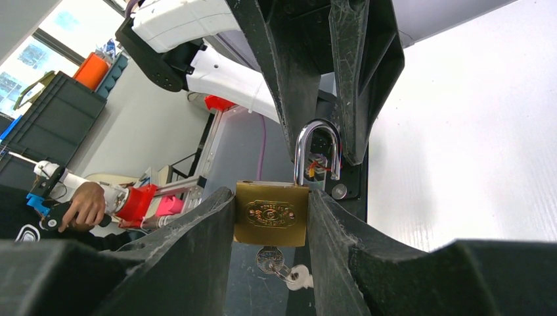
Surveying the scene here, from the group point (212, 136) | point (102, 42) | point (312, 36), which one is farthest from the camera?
point (102, 42)

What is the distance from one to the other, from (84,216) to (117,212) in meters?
0.310

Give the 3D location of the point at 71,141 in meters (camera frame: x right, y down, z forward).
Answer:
(-1.322, -0.095, 1.814)

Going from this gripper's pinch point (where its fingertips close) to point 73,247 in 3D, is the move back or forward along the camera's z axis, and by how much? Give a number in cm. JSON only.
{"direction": "back", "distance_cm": 11.6}

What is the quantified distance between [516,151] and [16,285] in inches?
19.11

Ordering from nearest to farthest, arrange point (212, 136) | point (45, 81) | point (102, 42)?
point (212, 136) < point (45, 81) < point (102, 42)

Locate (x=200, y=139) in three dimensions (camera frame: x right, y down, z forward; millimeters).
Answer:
(-710, -161, 2636)

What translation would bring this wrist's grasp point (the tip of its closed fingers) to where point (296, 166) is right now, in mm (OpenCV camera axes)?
(13, -13, 2)

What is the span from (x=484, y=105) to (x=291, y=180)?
1.196 feet

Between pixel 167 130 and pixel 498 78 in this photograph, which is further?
pixel 167 130

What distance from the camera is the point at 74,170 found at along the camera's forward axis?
1.833 m

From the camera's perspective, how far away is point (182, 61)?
431 mm

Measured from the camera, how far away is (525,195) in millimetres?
341

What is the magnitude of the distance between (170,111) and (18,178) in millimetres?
1165

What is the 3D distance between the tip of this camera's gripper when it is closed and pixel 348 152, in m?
0.046

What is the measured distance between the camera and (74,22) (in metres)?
2.297

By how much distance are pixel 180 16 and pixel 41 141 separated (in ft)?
6.171

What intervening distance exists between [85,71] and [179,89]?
2.075m

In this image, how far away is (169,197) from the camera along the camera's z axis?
0.921 meters

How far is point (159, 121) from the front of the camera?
92.87 inches

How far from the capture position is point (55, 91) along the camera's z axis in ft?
5.857

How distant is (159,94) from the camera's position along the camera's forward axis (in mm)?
2426

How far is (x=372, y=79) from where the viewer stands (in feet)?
0.571

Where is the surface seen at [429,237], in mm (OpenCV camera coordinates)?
(211, 112, 387)

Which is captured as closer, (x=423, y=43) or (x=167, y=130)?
(x=423, y=43)

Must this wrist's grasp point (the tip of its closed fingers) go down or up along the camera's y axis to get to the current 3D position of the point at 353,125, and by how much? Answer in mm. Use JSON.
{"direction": "up", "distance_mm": 35}

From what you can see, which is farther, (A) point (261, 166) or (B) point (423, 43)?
(A) point (261, 166)
